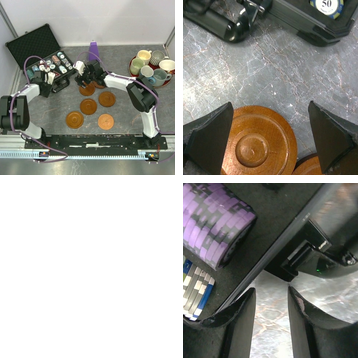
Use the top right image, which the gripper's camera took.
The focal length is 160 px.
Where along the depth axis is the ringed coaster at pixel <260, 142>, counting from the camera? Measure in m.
Roughly 0.195 meters from the viewpoint.
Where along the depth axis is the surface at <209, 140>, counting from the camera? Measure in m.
Roughly 0.094 meters from the viewpoint.
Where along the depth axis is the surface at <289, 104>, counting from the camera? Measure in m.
Roughly 0.208 meters from the viewpoint.
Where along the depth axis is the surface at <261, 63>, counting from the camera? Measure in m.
Roughly 0.210 meters from the viewpoint.
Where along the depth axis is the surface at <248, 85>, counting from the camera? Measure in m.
Roughly 0.206 meters from the viewpoint.
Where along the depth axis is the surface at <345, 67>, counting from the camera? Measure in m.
Roughly 0.219 meters from the viewpoint.
